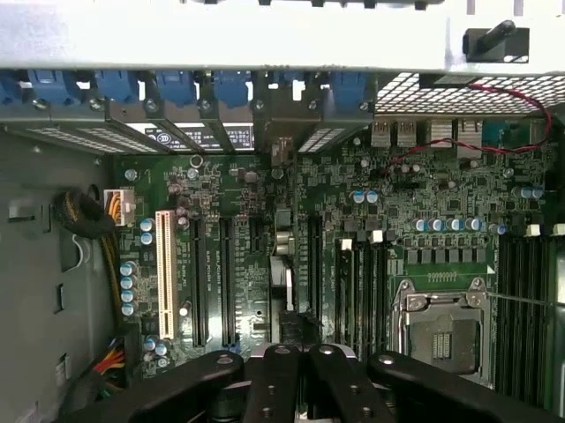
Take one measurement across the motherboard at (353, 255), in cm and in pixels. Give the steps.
True size: about 30.8 cm
Edge pixels: (120, 247), (544, 263)
Size in the image = sqrt((544 - 120)^2 + (263 - 247)^2) = 424 px
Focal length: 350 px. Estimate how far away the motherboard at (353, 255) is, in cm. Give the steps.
Distance = focal length * true size / size in the image = 350 * 30.8 / 424 = 25.4 cm
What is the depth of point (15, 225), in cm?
14.9
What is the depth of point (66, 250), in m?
0.188
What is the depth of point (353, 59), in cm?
9.4
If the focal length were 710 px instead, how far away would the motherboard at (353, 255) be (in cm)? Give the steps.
Distance = focal length * true size / size in the image = 710 * 30.8 / 424 = 51.6 cm
